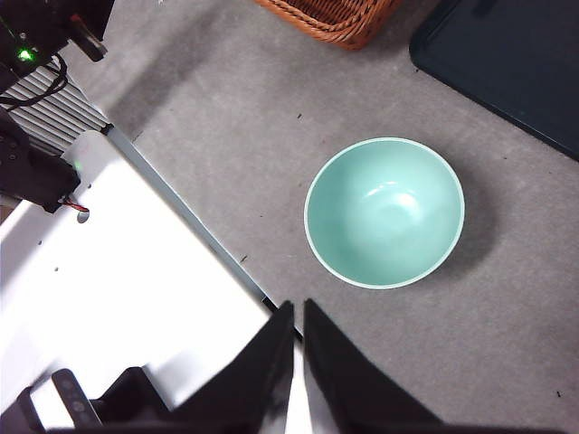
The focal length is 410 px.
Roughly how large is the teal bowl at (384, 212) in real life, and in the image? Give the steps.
Physical size ~ 12.3 cm
Edges: (304, 213), (464, 213)
Apparent size = 464 - 304 = 160 px
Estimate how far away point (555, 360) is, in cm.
28.7
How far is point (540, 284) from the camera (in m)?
0.305
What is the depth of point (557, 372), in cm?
28.5
